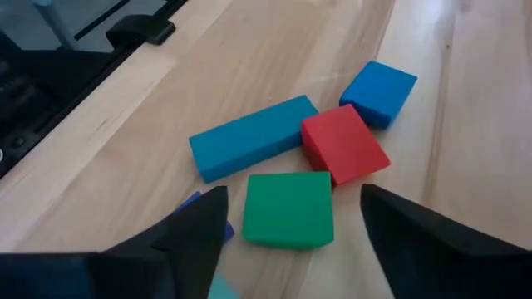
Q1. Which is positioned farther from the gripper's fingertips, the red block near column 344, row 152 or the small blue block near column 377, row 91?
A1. The small blue block

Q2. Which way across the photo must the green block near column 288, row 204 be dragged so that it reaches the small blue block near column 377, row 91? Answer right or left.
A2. Right

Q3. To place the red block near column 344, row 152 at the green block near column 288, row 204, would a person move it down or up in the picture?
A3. Down

